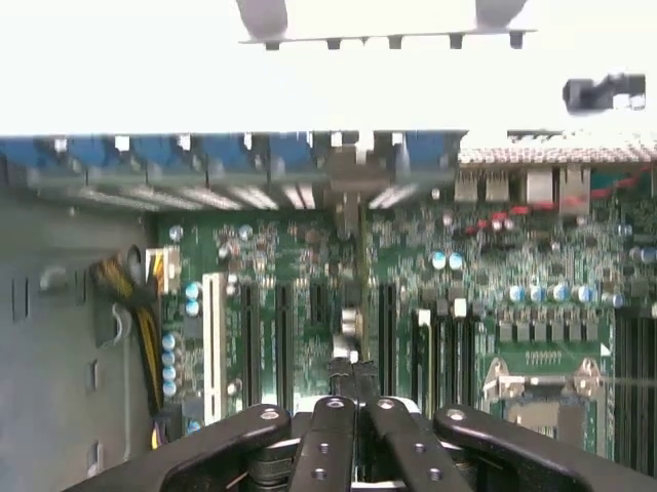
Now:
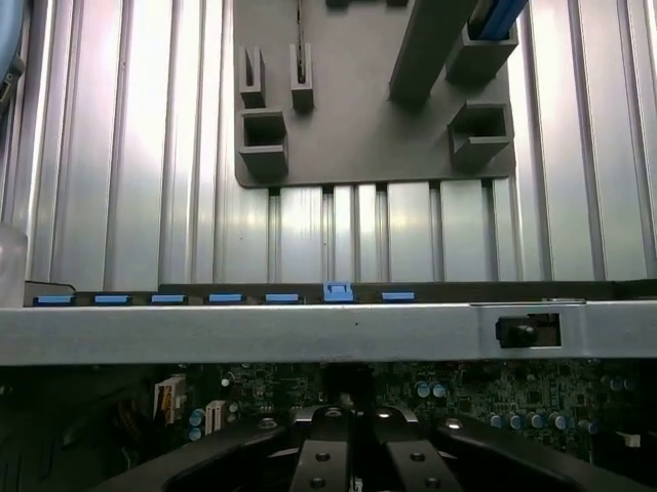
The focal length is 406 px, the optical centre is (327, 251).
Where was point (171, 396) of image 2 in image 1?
[164, 264]
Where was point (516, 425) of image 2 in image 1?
[537, 299]
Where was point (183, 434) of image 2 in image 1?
[179, 309]
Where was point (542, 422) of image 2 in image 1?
[564, 295]
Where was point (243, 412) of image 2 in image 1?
[243, 286]
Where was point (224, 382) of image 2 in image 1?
[221, 253]
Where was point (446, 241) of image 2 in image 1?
hidden
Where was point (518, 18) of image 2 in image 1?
out of view
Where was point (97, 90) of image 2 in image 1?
out of view
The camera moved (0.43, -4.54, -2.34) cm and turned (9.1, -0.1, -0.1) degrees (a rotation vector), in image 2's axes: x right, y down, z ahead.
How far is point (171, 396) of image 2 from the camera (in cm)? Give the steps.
Same point in image 1: (164, 264)
Lens distortion: small
With the camera's turn undone = (164, 264) rotated by (-9.1, 0.1, 0.1) degrees = (162, 329)
Disparity in y = 329 - 396 = -67 px
Pixels from centre = 329 - 251 = 78 px
Depth = (focal length * move down - pixels from centre * move ahead) / disparity = (406 * (-4.54) - 78 * (-2.34)) / (-67) = (-1843.24 - (-182.52)) / (-67) = -1660.72 / (-67) = 24.8 cm
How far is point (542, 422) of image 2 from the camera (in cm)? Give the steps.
Same point in image 1: (564, 295)
Lens distortion: small
With the camera's turn undone = (564, 295) rotated by (-9.1, 0.1, 0.1) degrees = (572, 362)
Disparity in y = 362 - 422 = -60 px
Pixels from centre = 362 - 251 = 111 px
Depth = (focal length * move down - pixels from centre * move ahead) / disparity = (406 * (-4.54) - 111 * (-2.34)) / (-60) = (-1843.24 - (-259.74)) / (-60) = -1583.5 / (-60) = 26.4 cm
